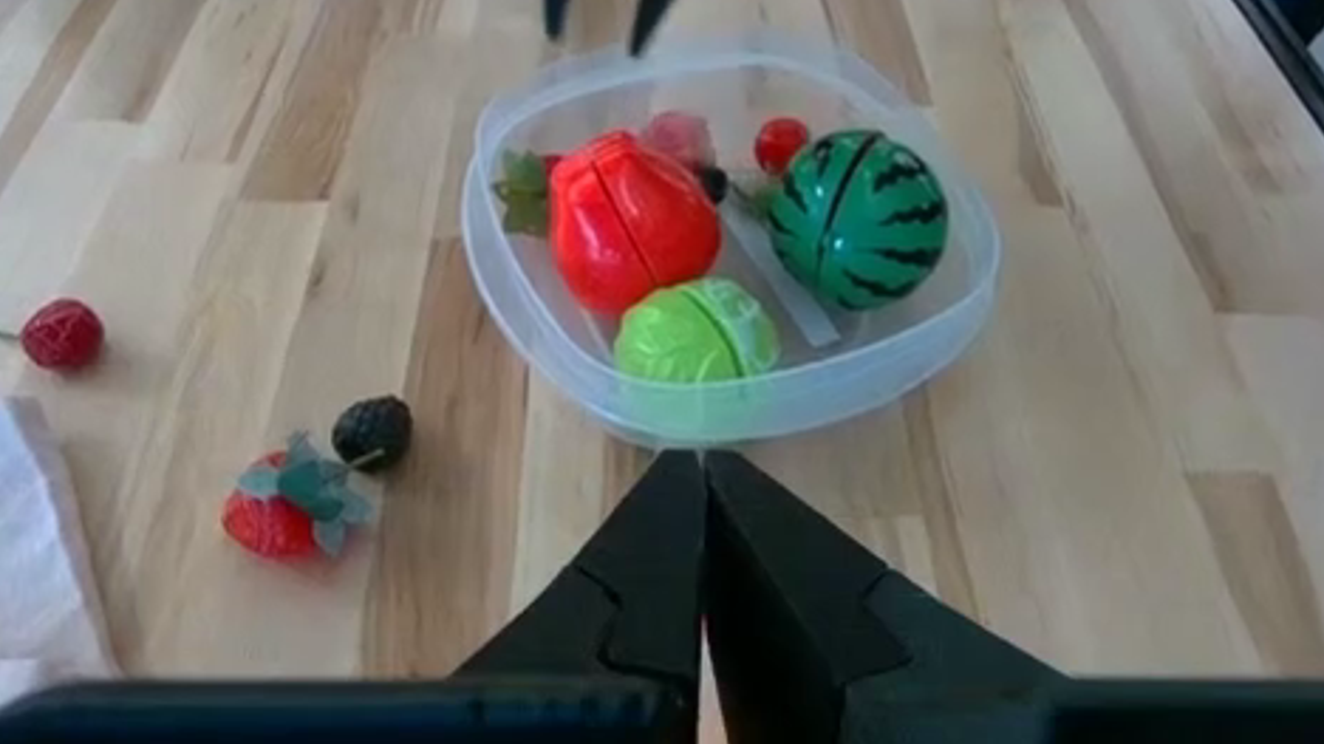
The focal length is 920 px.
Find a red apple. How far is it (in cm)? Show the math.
Pixel: (632, 224)
Edge pixels: (590, 142), (660, 288)
Size in pixels = √((660 - 590)² + (288 - 142)²) = 162 px
Physical size ≈ 5.7 cm
Distance from the camera = focal length × physical size / size in pixels = 920 × 5.7 / 162 = 32.4 cm
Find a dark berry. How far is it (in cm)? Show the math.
Pixel: (372, 428)
Edge pixels: (332, 432), (411, 432)
Size in pixels = 411 - 332 = 79 px
Physical size ≈ 2.5 cm
Distance from the camera = focal length × physical size / size in pixels = 920 × 2.5 / 79 = 29.1 cm
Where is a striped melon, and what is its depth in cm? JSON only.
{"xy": [864, 216], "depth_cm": 29.6}
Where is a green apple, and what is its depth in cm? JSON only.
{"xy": [697, 329], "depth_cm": 28.4}
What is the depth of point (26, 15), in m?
0.45
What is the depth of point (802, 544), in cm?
7.9
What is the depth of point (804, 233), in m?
0.31
